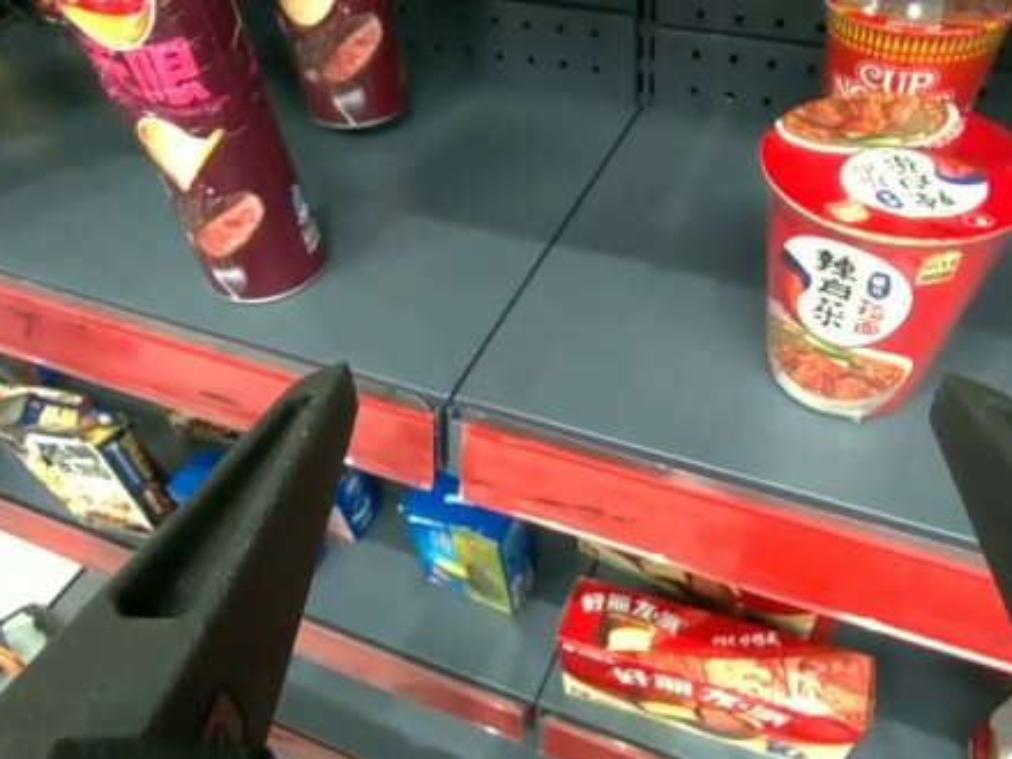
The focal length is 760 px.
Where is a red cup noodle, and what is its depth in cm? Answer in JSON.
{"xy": [902, 254], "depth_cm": 25.7}
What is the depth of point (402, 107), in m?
0.515
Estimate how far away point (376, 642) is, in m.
0.720
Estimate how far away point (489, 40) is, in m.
0.534
